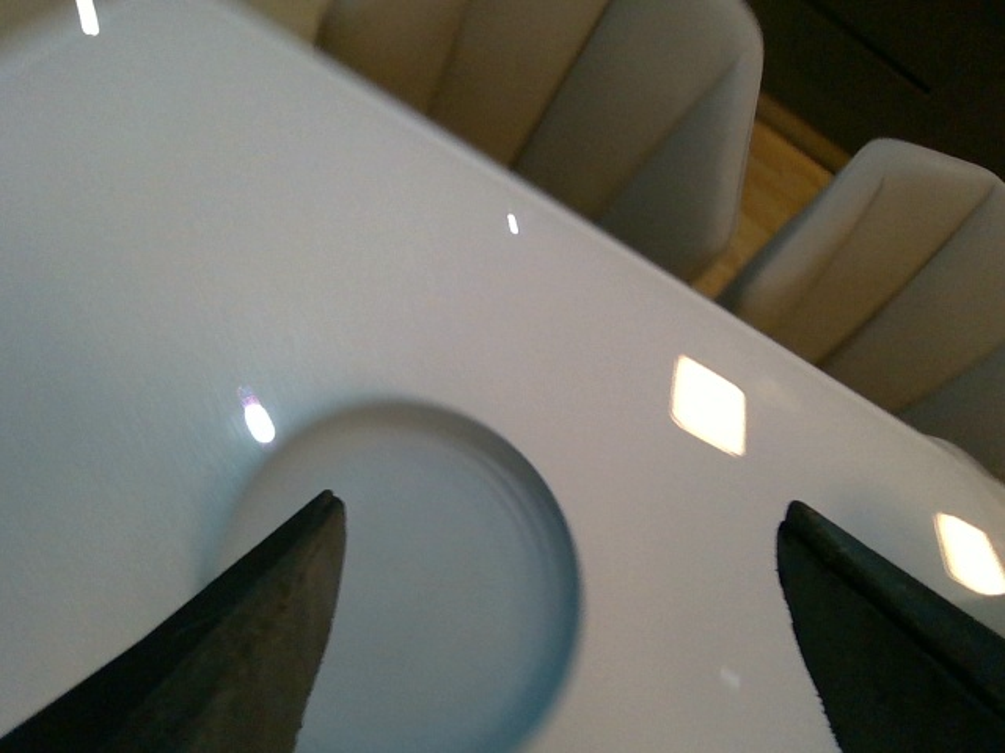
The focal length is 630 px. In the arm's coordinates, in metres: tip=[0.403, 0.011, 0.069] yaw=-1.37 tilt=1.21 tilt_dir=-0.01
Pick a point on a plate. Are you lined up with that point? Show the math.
Plate: pixel (424, 582)
Where the gripper would land if it went straight down: (236, 715)
Gap right in the picture ≈ 0.080 m
Gap up in the picture ≈ 0.071 m
Picture right, in the arm's axes = (cos(yaw), sin(yaw)) = (cos(-1.37), sin(-1.37)) = (0.199, -0.980)
Picture up, in the arm's axes = (-sin(yaw), cos(yaw)) = (0.980, 0.199)
Move = gap right × picture right + gap up × picture up = 0.080 × (0.199, -0.980) + 0.071 × (0.980, 0.199) = (0.085, -0.064) m
Target = tip + move = (0.403, 0.011) + (0.085, -0.064) = (0.488, -0.053) m
Length of the move = √(0.085² + (-0.064)²) = 0.106 m
Lined up (within 0.02 m)? 0.106 ≥ 0.02, so no
